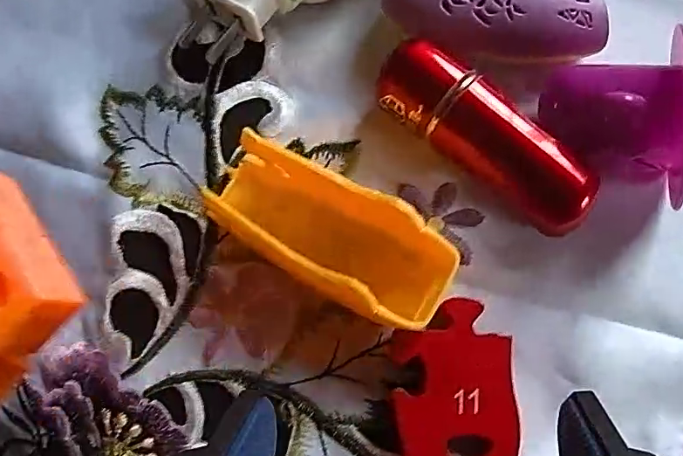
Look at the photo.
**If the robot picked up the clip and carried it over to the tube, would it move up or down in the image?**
up

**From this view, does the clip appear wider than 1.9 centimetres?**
Yes

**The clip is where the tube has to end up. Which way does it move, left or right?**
left

